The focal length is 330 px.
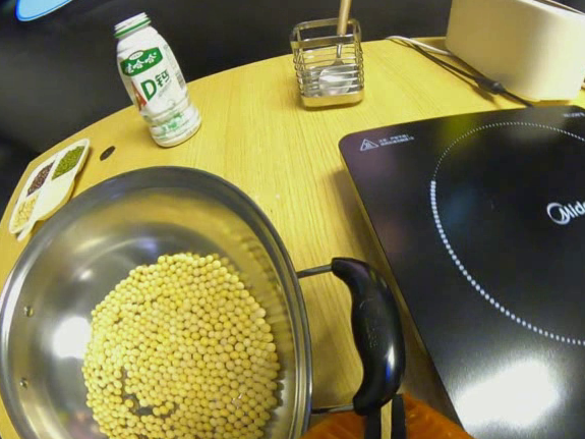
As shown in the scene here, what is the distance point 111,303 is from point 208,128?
0.26 m

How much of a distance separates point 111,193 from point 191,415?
0.19 m

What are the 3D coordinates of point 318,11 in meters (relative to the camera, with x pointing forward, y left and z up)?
(0.467, -0.012, 0.417)

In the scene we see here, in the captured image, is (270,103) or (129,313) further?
(270,103)

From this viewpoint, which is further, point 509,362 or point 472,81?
point 472,81

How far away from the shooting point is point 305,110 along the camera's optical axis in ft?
1.23

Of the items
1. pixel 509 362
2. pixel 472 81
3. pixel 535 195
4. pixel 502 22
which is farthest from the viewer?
pixel 472 81

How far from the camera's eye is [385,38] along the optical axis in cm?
47.3

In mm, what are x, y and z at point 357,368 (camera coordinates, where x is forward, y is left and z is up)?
(174, -35, -101)

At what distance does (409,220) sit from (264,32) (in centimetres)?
53.9

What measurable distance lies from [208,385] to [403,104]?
370mm

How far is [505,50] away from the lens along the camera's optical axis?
288mm

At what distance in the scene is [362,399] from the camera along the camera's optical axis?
10.3 centimetres

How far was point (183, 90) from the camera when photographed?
0.35 m

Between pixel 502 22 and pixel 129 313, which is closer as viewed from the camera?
pixel 129 313

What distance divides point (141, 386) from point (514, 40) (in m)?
0.52

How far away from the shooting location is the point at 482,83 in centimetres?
32.2

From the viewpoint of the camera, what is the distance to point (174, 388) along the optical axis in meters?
0.18

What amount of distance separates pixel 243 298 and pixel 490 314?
0.15 m

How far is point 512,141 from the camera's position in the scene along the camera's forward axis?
19.9 cm

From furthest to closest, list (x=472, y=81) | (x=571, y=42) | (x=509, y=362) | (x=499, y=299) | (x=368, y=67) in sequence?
(x=368, y=67) > (x=472, y=81) > (x=571, y=42) > (x=499, y=299) > (x=509, y=362)

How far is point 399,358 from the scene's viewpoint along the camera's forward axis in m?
0.10

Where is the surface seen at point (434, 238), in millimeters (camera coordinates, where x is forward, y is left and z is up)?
(165, -77, -11)
